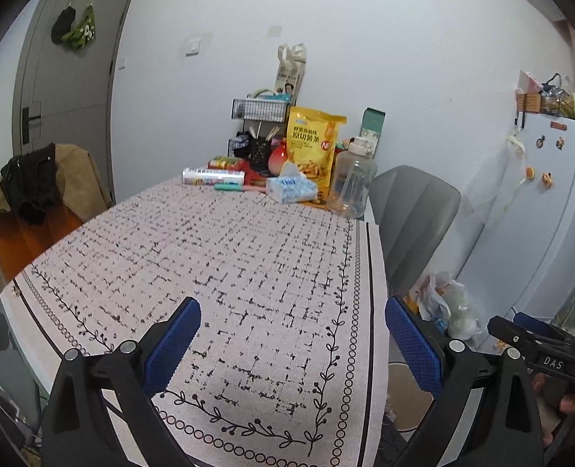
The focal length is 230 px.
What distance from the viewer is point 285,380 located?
9.17 inches

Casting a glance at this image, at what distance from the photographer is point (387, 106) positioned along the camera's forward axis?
34.13 inches

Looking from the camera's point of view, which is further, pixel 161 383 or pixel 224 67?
pixel 224 67

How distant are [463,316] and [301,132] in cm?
103.9

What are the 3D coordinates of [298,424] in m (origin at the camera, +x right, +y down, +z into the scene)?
(0.011, 0.203, 0.185)

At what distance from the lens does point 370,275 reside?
43.8 centimetres

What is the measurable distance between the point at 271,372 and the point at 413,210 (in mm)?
849

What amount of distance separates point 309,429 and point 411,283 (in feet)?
2.270

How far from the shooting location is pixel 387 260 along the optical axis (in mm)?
939

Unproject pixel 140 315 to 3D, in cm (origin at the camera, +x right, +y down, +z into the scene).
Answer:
(-20.7, 11.5, 26.4)

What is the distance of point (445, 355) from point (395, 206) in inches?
37.87

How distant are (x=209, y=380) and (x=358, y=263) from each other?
0.360 metres

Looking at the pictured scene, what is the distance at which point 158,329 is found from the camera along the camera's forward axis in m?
0.078

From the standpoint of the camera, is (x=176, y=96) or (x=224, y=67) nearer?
(x=224, y=67)

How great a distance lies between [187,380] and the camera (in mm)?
207

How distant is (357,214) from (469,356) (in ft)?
2.047

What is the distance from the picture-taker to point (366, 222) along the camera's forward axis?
0.653 m

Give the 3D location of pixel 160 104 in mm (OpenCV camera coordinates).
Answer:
(-796, -803, 1134)

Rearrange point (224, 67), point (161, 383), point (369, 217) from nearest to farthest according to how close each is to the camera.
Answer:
point (161, 383), point (369, 217), point (224, 67)

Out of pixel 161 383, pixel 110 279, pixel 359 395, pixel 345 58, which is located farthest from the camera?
pixel 345 58

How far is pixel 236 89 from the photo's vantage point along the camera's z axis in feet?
3.302

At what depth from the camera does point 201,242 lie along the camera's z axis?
441mm

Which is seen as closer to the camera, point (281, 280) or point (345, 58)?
point (281, 280)
